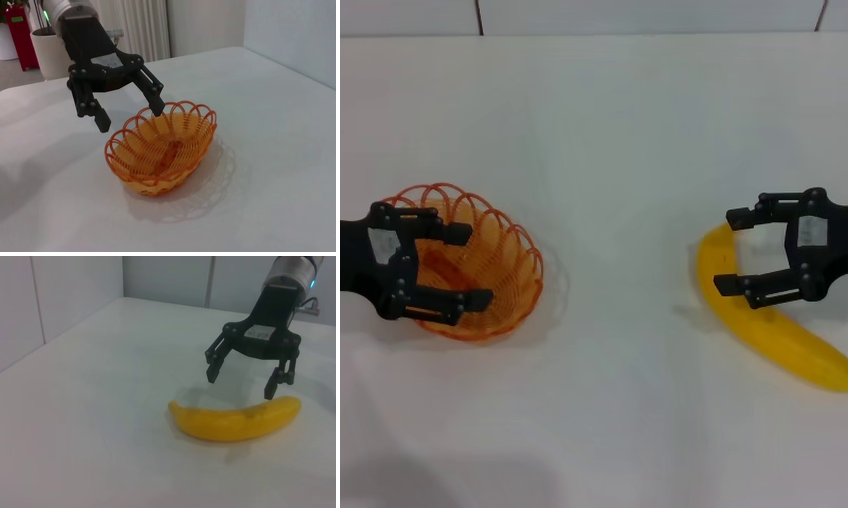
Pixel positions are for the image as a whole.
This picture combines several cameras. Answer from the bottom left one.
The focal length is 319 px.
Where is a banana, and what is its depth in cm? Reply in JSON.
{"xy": [236, 423], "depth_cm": 39.5}
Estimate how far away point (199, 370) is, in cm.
54.3
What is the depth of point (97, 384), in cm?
49.2
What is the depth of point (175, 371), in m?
0.537
